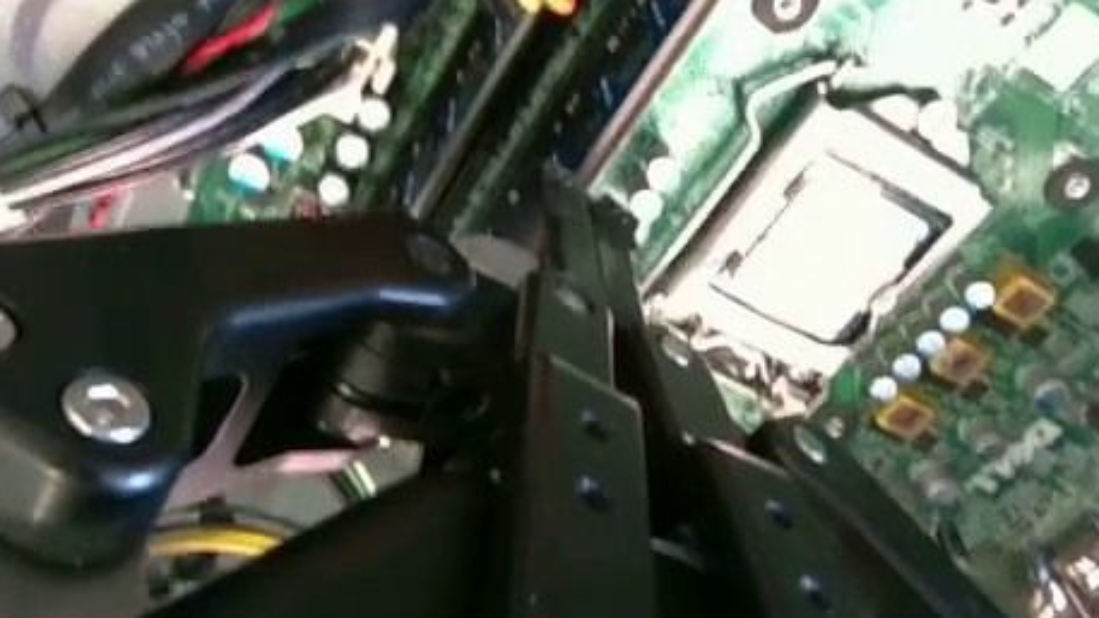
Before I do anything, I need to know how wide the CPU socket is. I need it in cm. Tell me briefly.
The physical width of the CPU socket comes out to 5.5 centimetres.

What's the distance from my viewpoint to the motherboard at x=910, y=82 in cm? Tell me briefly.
Along the camera's viewing axis, the motherboard at x=910, y=82 is 17.8 centimetres out.

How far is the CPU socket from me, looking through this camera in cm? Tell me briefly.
Along the camera's viewing axis, the CPU socket is 18.8 centimetres out.

